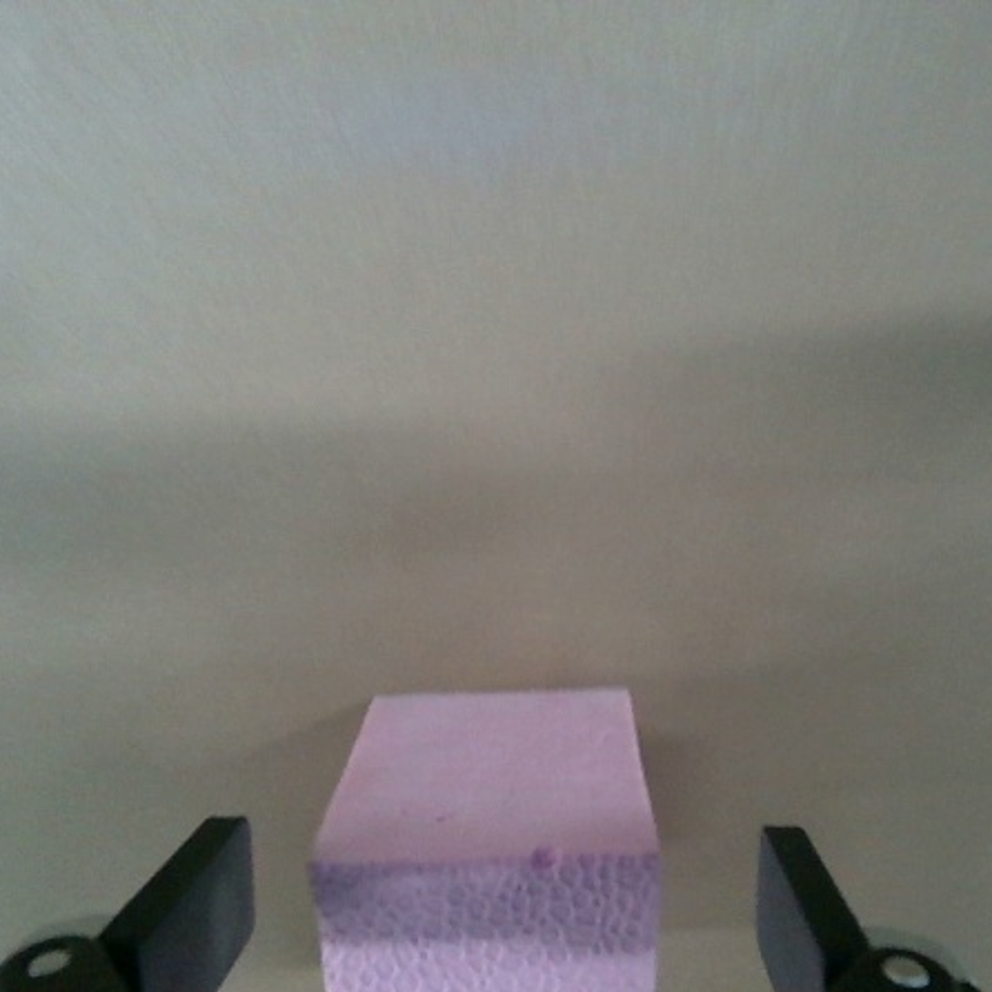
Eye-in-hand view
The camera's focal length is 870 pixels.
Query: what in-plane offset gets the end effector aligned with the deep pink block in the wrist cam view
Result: Left: 0.2 centimeters; up: 1.1 centimeters.
